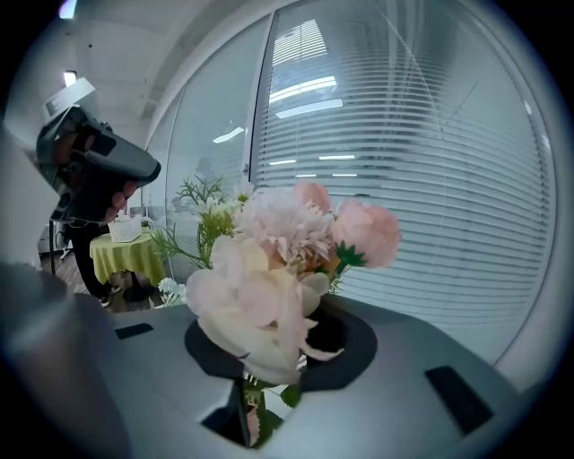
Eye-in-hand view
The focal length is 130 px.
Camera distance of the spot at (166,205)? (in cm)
94.6cm.
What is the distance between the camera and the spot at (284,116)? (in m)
0.359m.
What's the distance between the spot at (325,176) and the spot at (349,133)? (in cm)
12.8cm.
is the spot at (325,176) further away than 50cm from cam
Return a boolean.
False
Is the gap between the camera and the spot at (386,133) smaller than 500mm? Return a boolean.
True
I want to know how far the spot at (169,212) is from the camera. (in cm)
91.7cm.
